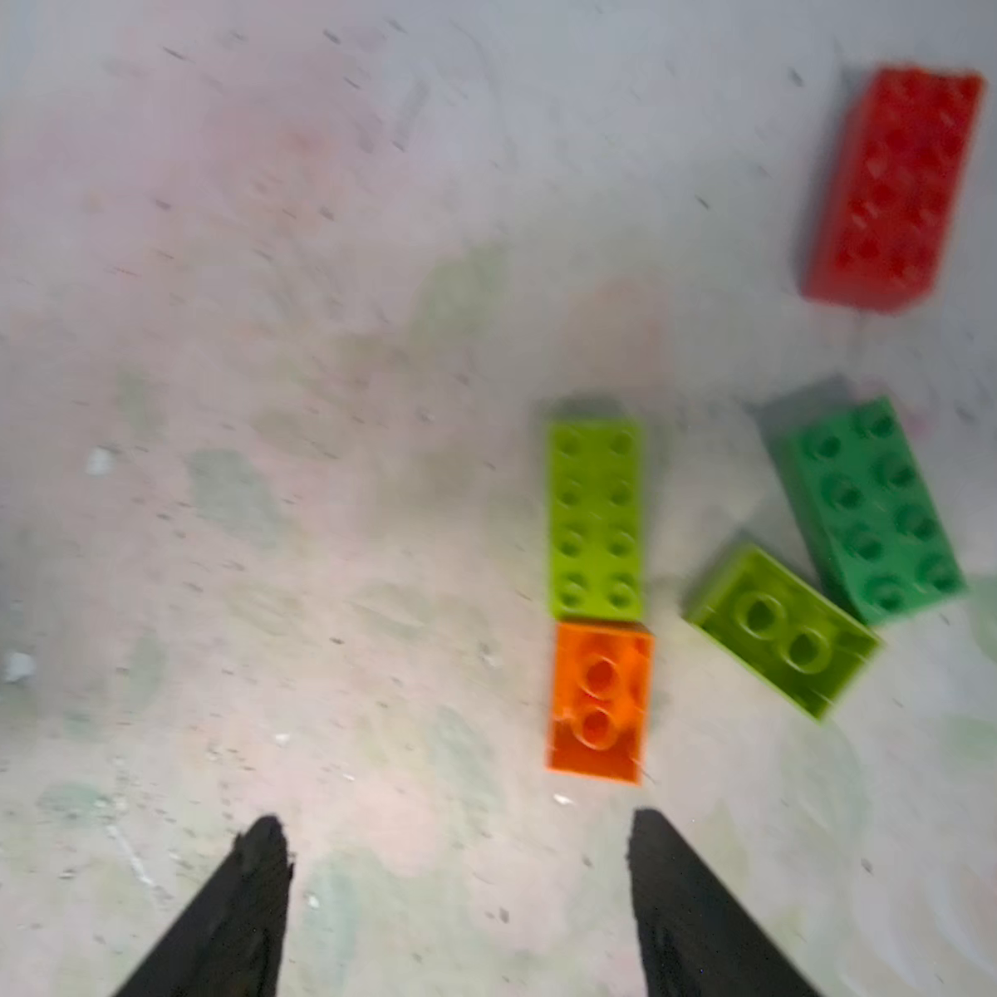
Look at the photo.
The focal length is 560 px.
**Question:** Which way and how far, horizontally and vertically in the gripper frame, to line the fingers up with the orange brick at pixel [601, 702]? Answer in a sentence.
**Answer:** The alignment correction needed for the orange brick at pixel [601, 702] in gripper coordinates is 5.3 centimetres right and 5.1 centimetres down.

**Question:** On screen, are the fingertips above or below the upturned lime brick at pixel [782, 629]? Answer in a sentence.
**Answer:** In the picture, the fingertips are below the upturned lime brick at pixel [782, 629].

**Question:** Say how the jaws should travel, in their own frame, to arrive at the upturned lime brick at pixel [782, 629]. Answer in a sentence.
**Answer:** It's 10.8 centimetres right, 2.4 centimetres down and 8.5 centimetres forward.

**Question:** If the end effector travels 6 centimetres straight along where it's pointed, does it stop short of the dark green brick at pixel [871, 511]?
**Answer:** Yes

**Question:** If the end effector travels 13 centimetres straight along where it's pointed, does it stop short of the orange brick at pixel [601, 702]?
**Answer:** No

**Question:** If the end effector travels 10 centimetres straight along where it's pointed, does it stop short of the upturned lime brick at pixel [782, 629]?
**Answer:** No

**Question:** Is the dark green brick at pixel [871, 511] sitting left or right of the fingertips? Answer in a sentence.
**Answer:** That's right.

